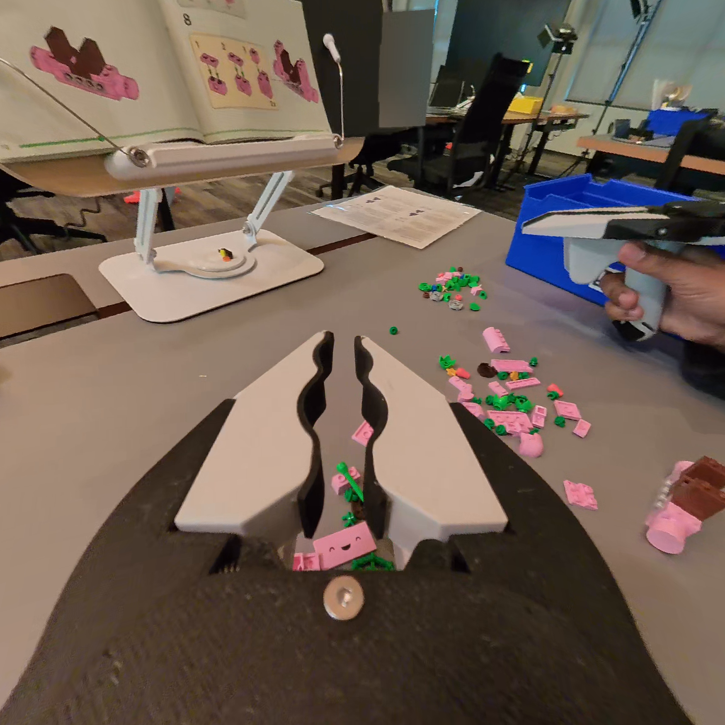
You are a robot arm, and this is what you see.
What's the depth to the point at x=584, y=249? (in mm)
309 millimeters
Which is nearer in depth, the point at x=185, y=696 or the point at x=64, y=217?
the point at x=185, y=696
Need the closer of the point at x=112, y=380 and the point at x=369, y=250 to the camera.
the point at x=112, y=380
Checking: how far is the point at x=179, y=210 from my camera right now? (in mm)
2447 millimeters
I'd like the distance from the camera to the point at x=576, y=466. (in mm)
243 millimeters
